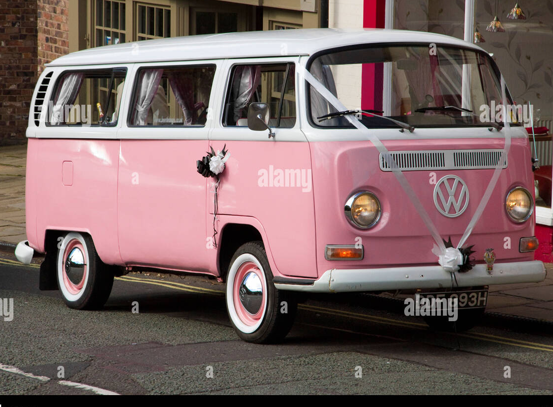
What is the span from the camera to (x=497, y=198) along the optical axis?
24.1 ft

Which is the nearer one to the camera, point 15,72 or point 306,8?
point 306,8

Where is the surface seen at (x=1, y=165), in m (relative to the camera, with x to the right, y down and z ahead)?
(-5.24, -0.72, 19.35)

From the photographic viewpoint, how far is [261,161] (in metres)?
7.26

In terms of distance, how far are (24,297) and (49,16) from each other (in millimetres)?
12371

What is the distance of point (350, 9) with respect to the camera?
13.6 m

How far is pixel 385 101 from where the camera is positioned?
739cm

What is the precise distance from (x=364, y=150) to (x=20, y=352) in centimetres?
287

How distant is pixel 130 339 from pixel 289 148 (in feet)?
6.61

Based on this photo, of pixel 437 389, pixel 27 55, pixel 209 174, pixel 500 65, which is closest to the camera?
pixel 437 389

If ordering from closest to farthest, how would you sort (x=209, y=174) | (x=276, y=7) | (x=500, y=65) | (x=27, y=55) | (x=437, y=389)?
1. (x=437, y=389)
2. (x=209, y=174)
3. (x=500, y=65)
4. (x=276, y=7)
5. (x=27, y=55)

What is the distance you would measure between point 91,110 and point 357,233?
3193mm

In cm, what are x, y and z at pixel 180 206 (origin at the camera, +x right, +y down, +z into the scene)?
(-75, 2, 791)

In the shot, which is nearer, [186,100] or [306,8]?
[186,100]

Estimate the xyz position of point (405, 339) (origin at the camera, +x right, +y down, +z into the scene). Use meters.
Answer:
(0.99, 1.05, 7.80)

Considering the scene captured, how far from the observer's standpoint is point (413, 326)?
8.37 m

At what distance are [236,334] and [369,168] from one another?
1.84 meters

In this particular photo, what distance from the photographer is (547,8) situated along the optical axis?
450 inches

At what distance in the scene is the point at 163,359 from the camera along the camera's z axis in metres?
7.11

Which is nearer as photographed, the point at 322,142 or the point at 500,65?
the point at 322,142

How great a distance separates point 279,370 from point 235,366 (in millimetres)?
326

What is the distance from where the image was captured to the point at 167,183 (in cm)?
801

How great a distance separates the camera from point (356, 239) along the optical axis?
6.91 metres
